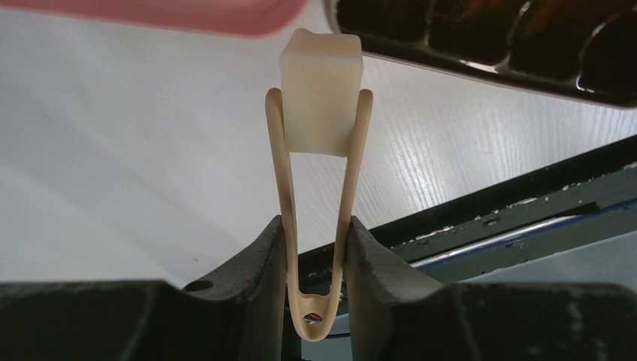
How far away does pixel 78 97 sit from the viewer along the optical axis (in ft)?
0.66

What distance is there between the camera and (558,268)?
39.9 cm

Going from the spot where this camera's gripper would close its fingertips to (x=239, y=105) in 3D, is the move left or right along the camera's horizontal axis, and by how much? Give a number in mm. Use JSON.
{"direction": "left", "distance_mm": 52}

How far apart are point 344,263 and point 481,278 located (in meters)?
0.34

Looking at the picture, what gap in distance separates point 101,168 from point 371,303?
0.838ft

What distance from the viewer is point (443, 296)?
0.119 ft

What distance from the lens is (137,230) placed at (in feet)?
0.98

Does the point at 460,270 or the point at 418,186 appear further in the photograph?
the point at 460,270

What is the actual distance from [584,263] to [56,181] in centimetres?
56.2

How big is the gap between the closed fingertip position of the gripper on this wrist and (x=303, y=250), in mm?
200

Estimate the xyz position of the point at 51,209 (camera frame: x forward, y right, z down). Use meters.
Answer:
(0.272, -0.229, 0.024)

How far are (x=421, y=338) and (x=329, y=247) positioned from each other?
0.987 ft

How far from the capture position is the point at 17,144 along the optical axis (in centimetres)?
22.4

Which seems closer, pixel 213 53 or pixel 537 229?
pixel 213 53

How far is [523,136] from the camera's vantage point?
0.25 metres

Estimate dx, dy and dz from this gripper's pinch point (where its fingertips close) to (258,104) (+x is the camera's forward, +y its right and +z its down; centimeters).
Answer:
(6.7, -3.9, -6.9)

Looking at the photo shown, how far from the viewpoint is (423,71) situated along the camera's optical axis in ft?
0.68

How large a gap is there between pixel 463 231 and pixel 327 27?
9.87 inches

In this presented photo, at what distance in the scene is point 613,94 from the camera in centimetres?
16.5

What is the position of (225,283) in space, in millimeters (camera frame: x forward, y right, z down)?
(72, -21, 23)

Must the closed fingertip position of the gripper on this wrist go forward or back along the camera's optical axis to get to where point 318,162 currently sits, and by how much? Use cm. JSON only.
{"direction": "forward", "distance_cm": 10.8}

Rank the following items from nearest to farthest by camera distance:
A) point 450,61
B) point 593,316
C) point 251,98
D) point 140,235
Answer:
point 593,316 < point 450,61 < point 251,98 < point 140,235

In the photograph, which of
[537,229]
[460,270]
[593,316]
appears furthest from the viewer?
[460,270]

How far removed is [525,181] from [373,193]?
141 millimetres

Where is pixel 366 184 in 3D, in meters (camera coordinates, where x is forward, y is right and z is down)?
(0.278, 0.040, 0.002)

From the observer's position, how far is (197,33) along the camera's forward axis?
0.17m

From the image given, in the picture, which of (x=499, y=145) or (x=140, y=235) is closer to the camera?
(x=499, y=145)
